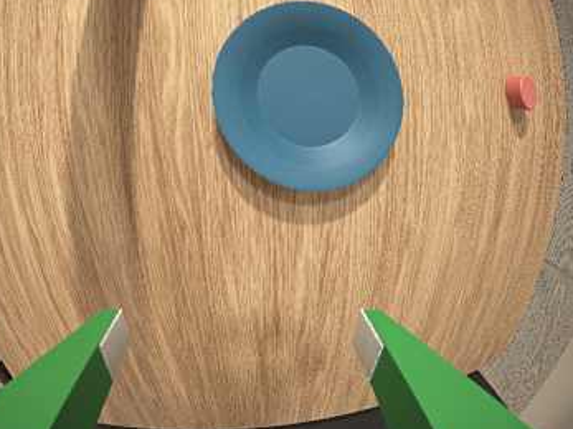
What is the range offset of the point at [301, 221] behind the plate at [307, 96]?
Answer:
around 3.2 cm
what's the gap in depth from the point at [86, 215] to the point at [458, 311]
Answer:
around 11.5 cm
How far is the cylinder at [520, 93] from where the picture was taken?
Answer:
around 21.0 cm
How far back from the lens is the point at [484, 37]?
Answer:
around 21.0 cm
Can you tell how far the point at [63, 258] is from the camera?
Answer:
around 19.5 cm
Estimate the camera's range to the point at [141, 195].
Answer:
around 19.7 cm
From this vantage point, how far off is the point at [185, 136]?
Answer:
around 19.2 cm
